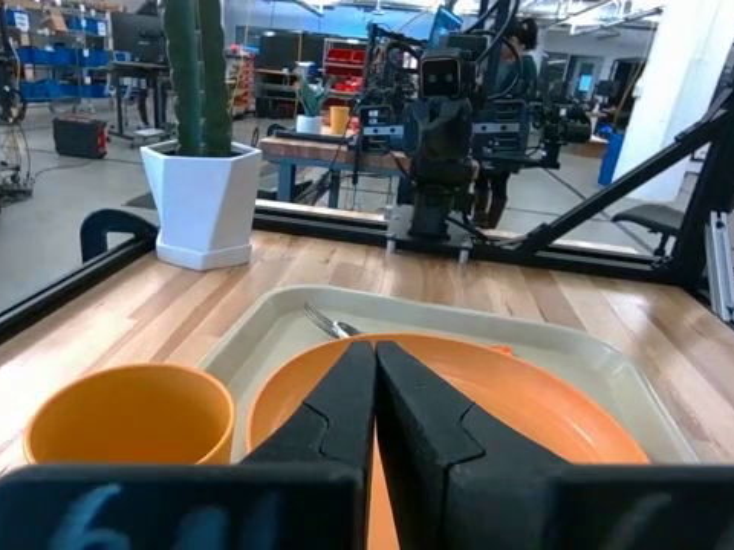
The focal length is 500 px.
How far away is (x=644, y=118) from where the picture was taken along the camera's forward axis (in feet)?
13.344

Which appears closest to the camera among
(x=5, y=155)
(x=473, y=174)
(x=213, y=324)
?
(x=213, y=324)

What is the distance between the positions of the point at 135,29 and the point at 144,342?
191.25 inches

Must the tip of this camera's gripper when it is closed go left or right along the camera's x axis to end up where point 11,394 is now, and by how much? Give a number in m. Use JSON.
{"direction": "left", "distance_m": 0.261}

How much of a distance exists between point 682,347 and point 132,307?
0.580 m

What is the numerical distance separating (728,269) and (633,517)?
76.6 centimetres

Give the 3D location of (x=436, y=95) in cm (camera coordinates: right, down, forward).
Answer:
(7.8, -20.5, 57.3)

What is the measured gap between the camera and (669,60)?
12.782 ft

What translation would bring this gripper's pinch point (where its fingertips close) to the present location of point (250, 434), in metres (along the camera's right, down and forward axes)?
(-0.070, 0.072, 0.172)

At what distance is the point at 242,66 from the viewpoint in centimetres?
402.5

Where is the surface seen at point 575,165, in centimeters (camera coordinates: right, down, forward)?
(190.6, -100.4, 468.5)

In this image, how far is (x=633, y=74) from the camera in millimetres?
4103

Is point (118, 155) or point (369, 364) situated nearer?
point (369, 364)

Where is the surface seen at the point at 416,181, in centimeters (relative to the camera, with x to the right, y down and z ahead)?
(7.0, -13.6, 72.5)

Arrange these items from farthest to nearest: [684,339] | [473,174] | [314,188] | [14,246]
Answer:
[14,246], [314,188], [473,174], [684,339]

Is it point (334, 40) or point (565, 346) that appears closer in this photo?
point (565, 346)

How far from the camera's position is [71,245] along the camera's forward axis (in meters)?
2.555

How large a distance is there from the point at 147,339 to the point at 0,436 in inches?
5.66

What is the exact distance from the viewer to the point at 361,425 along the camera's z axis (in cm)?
6.7

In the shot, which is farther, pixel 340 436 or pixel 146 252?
pixel 146 252

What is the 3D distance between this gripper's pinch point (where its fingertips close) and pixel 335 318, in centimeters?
40.4

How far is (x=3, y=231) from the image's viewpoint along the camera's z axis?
103.20 inches

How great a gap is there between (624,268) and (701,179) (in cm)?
14.6

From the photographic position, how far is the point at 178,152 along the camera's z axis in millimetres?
564

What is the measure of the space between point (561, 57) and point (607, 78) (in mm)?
412

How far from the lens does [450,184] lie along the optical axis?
72.4 centimetres

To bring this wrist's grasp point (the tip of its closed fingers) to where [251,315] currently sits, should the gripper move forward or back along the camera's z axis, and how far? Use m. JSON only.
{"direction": "forward", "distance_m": 0.348}
